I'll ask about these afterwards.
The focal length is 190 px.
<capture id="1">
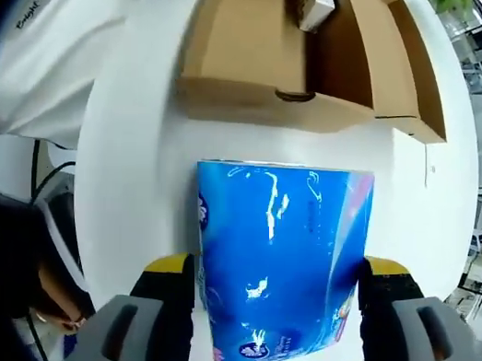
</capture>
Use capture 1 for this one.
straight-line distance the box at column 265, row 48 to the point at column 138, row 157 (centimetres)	20.0
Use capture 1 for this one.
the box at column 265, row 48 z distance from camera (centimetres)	20.3
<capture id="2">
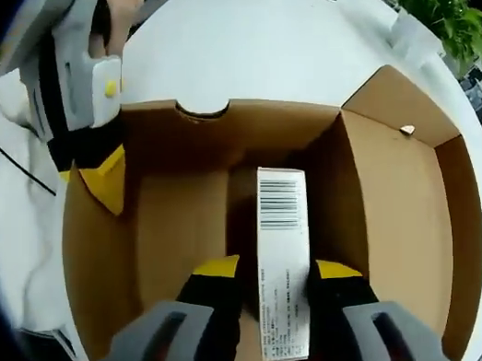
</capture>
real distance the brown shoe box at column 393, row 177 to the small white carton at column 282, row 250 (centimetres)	7.9
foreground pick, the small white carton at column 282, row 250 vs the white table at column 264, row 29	small white carton
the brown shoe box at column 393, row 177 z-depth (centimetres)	9.0
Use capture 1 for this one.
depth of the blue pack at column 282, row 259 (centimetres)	8.2
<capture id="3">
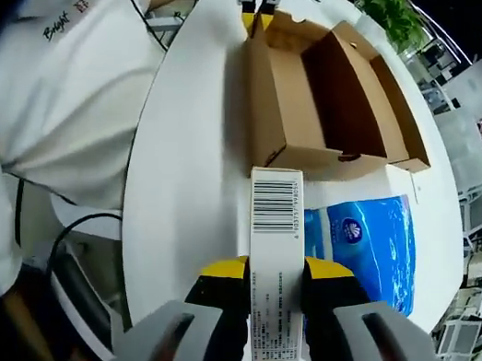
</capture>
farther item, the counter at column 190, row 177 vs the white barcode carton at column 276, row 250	counter
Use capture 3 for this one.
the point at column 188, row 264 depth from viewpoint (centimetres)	19.1
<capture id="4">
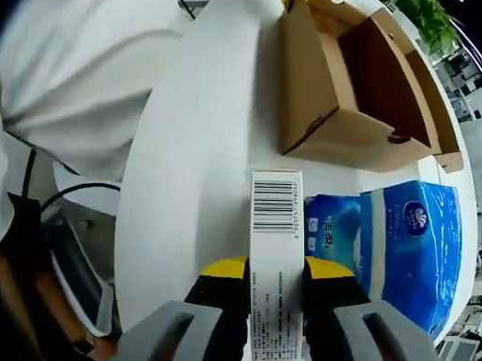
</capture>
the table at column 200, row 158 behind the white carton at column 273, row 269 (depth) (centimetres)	8.9
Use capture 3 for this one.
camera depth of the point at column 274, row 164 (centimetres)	19.0
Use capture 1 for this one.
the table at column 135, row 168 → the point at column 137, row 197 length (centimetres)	3.2
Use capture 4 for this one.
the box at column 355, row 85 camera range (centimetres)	25.5
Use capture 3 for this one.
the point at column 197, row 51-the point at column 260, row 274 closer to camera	point at column 260, row 274
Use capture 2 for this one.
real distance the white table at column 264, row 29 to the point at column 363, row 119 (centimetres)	28.5
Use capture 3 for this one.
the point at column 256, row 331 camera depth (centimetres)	7.9
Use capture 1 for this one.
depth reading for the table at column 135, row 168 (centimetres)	19.1
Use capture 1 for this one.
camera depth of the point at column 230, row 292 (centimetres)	8.0
